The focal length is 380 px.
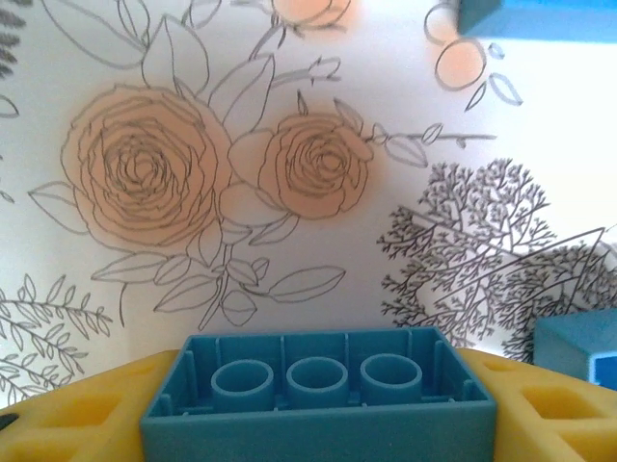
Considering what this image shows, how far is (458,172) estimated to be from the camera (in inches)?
3.77

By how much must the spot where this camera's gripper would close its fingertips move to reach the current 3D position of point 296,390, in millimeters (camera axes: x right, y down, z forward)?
(-5, 0, -14)

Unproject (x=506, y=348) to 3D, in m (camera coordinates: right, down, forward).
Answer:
(0.055, 0.033, 0.106)

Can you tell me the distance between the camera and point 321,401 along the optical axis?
0.257 ft

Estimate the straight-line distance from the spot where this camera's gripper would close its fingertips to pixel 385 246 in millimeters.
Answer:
35

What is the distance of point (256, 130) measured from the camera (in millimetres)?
91

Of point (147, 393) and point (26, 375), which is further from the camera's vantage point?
point (26, 375)

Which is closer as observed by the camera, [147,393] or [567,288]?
[147,393]

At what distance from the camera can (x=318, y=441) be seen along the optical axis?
0.07 meters

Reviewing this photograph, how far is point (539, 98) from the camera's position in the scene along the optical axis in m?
0.09

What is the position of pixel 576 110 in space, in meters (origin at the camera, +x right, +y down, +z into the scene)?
(0.067, -0.031, 0.094)

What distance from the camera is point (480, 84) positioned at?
9.2 cm

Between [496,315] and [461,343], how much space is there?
0.48 inches

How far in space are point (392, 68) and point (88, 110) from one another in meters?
0.07

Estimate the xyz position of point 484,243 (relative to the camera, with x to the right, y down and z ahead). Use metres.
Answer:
(0.046, 0.003, 0.100)

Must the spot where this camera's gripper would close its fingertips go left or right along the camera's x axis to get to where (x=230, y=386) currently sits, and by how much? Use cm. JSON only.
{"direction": "left", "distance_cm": 2.0}

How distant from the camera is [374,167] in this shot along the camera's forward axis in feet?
0.31

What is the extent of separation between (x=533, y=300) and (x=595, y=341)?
0.02 m

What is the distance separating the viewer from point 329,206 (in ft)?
0.31

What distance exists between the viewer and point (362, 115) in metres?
0.09

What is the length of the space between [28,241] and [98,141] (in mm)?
31

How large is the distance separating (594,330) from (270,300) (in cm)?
8.1
